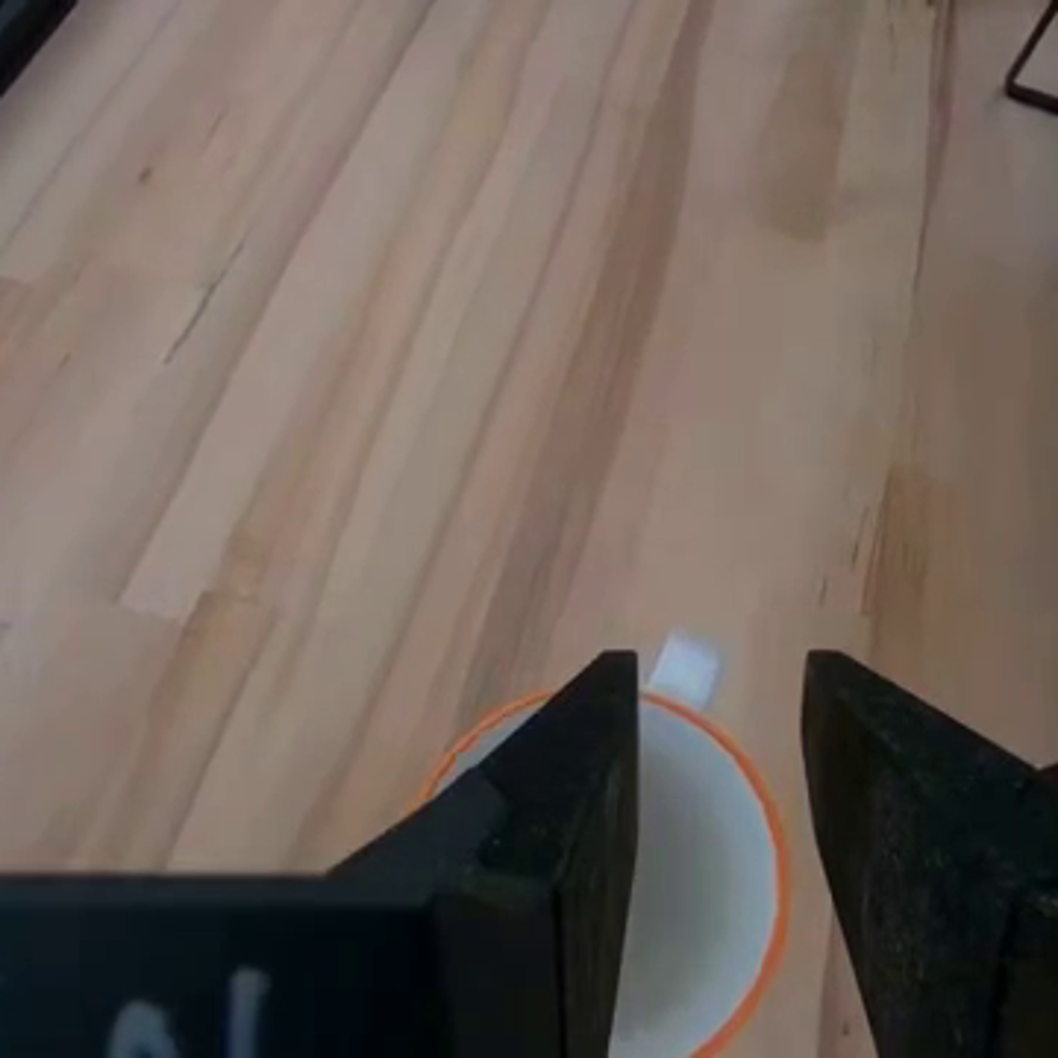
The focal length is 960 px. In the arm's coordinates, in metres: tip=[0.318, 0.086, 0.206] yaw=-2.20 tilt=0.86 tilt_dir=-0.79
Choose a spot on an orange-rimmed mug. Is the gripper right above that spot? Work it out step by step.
Orange-rimmed mug: at (706, 927)
Going straight down, the gripper lands at: (558, 930)
Gap right in the image ≈ 0.024 m
Gap up in the image ≈ -0.010 m
Image right, in the arm's axes = (cos(yaw), sin(yaw)) = (cos(-2.20), sin(-2.20)) = (-0.589, -0.808)
Image up, in the arm's axes = (-sin(yaw), cos(yaw)) = (0.808, -0.589)
Move = gap right × image right + gap up × image up = 0.024 × (-0.589, -0.808) + (-0.010) × (0.808, -0.589) = (-0.022, -0.014) m
New position = tip + move = (0.318, 0.086) + (-0.022, -0.014) = (0.296, 0.072) m
Length of the move = √((-0.022)² + (-0.014)²) = 0.026 m
Lined up (within 0.02 m)? 0.026 ≥ 0.02, so no
